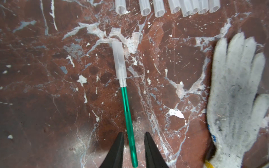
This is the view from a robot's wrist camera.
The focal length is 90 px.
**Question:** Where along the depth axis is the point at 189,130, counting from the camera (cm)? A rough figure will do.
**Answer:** Approximately 14 cm.

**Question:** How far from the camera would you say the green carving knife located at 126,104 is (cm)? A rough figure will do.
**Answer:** 11 cm.

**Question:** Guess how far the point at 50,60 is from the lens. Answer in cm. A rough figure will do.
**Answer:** I'd say 10 cm.

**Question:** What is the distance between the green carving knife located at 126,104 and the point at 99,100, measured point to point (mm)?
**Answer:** Around 32 mm.

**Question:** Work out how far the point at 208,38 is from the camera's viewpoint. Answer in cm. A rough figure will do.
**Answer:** Maybe 15 cm.

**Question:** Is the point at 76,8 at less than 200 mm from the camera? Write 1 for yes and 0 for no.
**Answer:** 1

